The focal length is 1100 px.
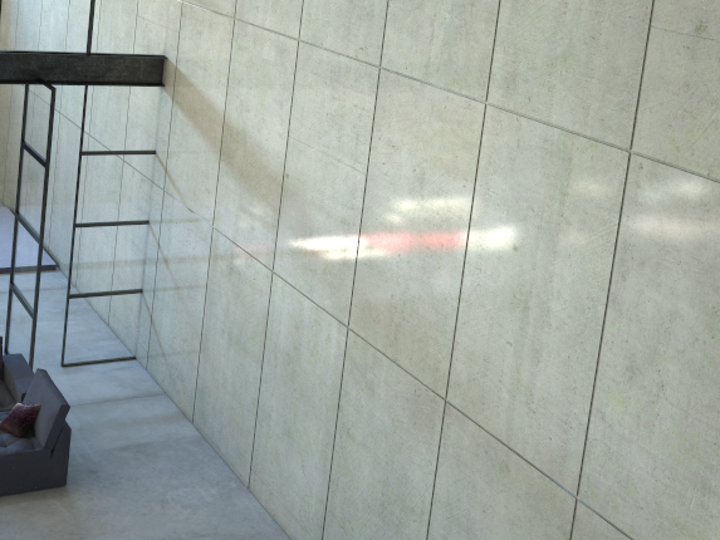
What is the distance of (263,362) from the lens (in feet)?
36.7

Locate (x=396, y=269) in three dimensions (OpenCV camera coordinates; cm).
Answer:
(29, -2, 913)

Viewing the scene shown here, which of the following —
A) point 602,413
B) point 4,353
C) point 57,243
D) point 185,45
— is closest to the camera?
point 602,413

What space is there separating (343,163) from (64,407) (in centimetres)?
369

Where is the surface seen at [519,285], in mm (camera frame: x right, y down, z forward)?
(1093, 90, 7885)

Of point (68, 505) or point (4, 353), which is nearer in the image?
point (68, 505)

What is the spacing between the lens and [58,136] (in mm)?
16479

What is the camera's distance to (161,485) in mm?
11470

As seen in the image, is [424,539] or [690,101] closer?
[690,101]

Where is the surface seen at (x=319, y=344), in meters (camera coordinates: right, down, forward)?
(-0.37, 0.65, 10.25)

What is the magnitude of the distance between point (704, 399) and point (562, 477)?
1.38m

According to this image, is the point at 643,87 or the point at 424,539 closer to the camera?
the point at 643,87

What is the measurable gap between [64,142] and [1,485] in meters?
6.75

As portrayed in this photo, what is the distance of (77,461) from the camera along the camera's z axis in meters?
11.6

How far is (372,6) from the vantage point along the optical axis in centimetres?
911

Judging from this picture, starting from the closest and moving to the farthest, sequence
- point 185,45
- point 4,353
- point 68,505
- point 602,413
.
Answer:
point 602,413
point 68,505
point 185,45
point 4,353

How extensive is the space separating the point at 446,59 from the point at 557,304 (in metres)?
2.04

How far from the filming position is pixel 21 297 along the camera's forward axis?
1303 cm

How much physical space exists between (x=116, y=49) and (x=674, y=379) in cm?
802

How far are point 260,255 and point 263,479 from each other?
7.06ft

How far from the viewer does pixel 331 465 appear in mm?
10228

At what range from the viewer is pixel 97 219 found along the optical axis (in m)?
13.2

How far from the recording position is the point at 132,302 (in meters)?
13.8
